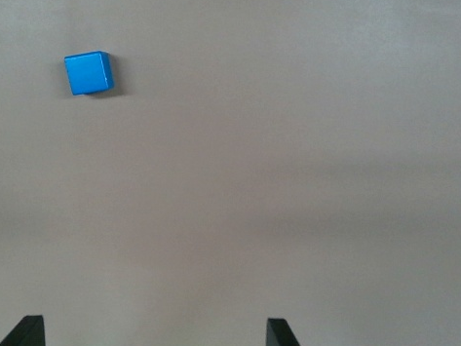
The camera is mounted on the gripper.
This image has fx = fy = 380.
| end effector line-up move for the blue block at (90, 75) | left: 4.3 inches, then up: 6.7 inches |
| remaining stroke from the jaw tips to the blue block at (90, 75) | 13.9 inches |
